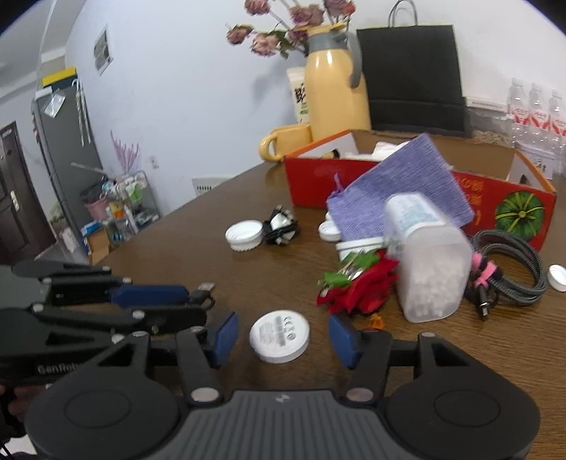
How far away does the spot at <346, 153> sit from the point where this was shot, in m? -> 0.442
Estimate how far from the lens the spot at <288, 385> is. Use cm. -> 14.6
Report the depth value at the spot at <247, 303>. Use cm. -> 21.5
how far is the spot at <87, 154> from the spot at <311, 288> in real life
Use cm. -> 268.5
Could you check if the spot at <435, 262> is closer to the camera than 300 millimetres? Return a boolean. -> true
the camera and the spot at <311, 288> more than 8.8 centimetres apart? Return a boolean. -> true
